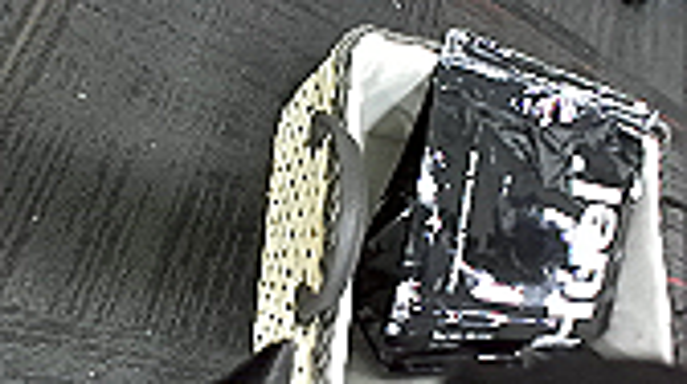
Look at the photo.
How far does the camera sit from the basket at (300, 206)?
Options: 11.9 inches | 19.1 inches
11.9 inches

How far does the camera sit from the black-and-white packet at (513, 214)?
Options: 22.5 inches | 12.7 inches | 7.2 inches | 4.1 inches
12.7 inches

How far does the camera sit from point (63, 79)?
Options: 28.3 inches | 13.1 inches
13.1 inches

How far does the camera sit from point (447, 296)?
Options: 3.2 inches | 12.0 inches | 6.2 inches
12.0 inches

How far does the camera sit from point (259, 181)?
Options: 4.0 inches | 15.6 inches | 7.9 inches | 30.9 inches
15.6 inches

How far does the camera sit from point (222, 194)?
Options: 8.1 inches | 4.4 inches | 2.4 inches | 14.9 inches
14.9 inches

